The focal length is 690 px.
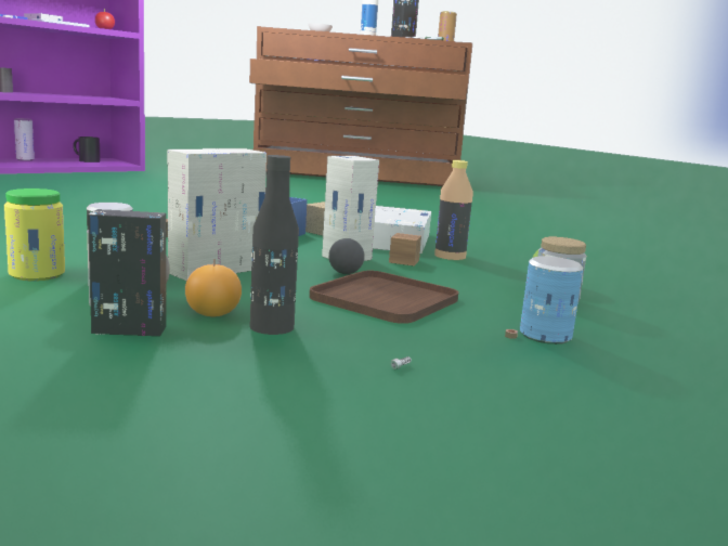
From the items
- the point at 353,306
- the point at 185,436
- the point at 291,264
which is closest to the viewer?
the point at 185,436

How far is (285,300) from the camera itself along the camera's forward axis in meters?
0.909

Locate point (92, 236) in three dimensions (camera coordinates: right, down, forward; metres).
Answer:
(-0.328, -0.044, 0.840)

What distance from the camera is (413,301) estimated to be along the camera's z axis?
1.095 meters

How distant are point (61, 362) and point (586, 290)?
2.897ft

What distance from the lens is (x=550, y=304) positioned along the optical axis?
93.7 cm

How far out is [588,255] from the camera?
61.36 inches

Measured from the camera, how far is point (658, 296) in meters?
1.248

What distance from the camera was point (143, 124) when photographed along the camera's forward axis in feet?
7.701

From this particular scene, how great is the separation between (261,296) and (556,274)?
395 millimetres

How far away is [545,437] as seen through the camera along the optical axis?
2.246 ft

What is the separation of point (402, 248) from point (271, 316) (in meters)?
0.483

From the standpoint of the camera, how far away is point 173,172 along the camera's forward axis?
1109 millimetres

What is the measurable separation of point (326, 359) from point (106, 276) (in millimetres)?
289

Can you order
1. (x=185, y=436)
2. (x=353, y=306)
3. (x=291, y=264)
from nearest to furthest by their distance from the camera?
(x=185, y=436)
(x=291, y=264)
(x=353, y=306)

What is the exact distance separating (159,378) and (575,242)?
2.342 ft

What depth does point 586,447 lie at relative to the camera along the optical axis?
66.9cm

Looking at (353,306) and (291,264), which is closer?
(291,264)

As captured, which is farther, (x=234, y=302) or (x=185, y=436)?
(x=234, y=302)

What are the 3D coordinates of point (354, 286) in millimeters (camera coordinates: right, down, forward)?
(-15, 23, 1157)

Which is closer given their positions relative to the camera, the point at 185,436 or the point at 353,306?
the point at 185,436

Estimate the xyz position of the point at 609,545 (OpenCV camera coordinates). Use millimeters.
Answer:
(186, 207, 521)

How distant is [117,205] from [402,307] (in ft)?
1.527
